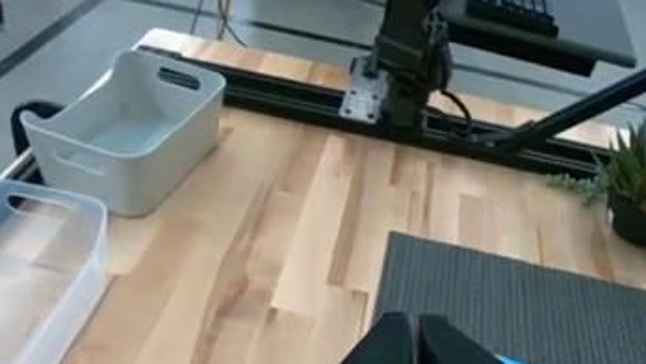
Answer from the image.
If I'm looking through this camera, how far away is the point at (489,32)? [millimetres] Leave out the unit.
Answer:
1020
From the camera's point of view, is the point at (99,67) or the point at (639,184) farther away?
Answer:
point at (99,67)
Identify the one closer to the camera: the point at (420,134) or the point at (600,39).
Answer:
point at (420,134)
